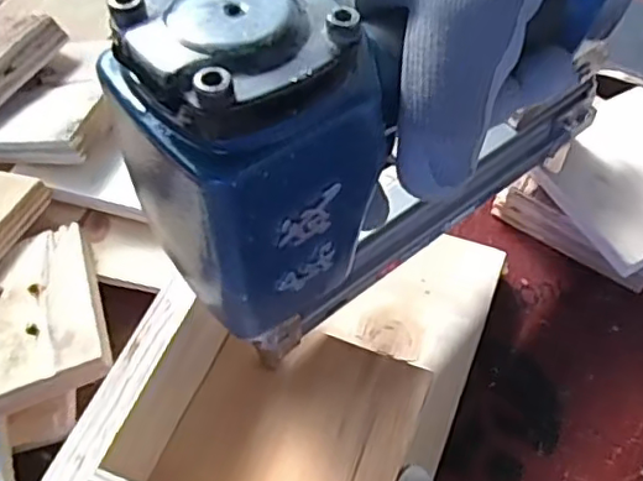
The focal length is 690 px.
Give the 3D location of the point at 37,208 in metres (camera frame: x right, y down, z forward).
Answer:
(-0.143, -0.017, 0.361)

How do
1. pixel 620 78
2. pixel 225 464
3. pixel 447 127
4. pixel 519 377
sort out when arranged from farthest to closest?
1. pixel 620 78
2. pixel 519 377
3. pixel 225 464
4. pixel 447 127

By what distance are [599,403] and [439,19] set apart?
8.86 inches

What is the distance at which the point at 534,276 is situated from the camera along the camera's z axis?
1.217ft

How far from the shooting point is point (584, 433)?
0.324 meters

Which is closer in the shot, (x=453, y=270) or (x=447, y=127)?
(x=447, y=127)

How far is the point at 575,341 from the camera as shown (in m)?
0.351

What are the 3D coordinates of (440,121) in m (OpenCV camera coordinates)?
(0.035, -0.035, 0.199)

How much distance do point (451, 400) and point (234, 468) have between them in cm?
10.5

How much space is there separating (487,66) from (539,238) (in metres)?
0.208

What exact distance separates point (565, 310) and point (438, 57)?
21.4 cm

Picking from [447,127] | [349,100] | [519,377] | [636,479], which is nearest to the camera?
[349,100]

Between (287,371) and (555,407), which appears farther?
(555,407)

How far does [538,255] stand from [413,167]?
0.188 meters

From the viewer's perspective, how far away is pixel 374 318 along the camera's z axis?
34.6cm

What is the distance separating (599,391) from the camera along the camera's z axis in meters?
0.335

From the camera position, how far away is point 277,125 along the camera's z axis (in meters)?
0.159

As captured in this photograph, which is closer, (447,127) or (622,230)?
(447,127)

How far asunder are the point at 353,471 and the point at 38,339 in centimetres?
15.4

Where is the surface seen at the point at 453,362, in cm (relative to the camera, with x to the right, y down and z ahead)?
(6.3, 5.9, 33.2)

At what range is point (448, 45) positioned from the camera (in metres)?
0.189

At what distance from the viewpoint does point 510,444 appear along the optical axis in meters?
0.324

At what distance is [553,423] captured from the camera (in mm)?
328
